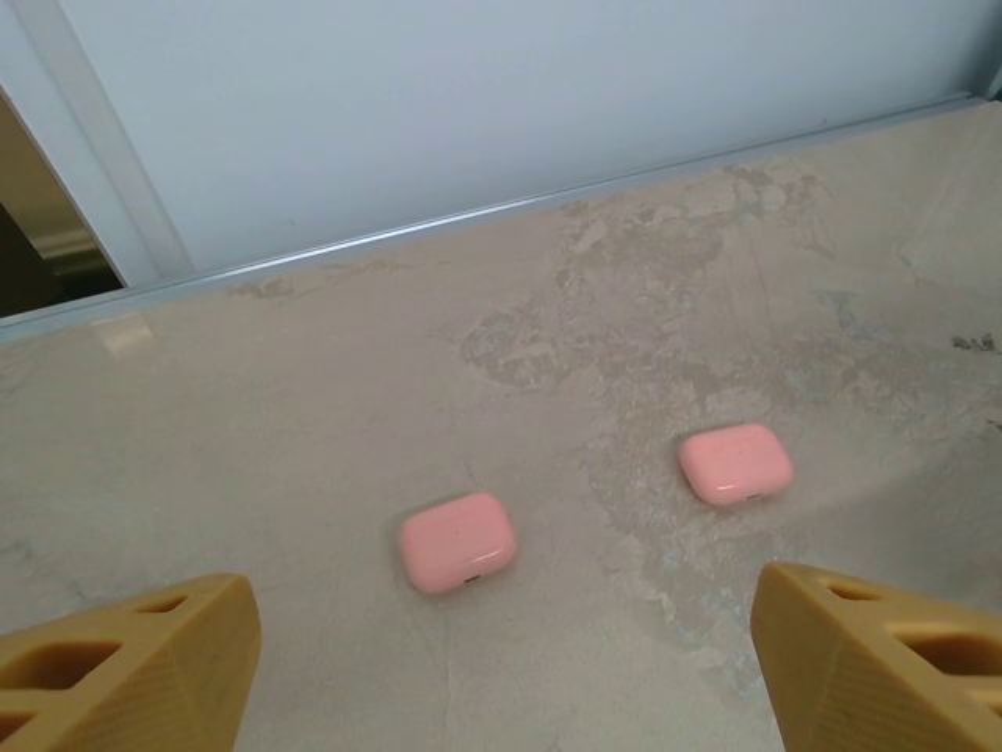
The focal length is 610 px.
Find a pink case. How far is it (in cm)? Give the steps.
Location: (457, 541)
Edges: (405, 562), (509, 524)
Span in pixels = √((509 - 405)² + (562 - 524)²) = 111 px
Physical span ≈ 5.8 cm
Distance from the camera = focal length × physical span / span in pixels = 610 × 5.8 / 111 = 31.9 cm
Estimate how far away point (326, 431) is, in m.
0.397
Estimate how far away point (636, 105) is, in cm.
62.9
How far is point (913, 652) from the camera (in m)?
0.070
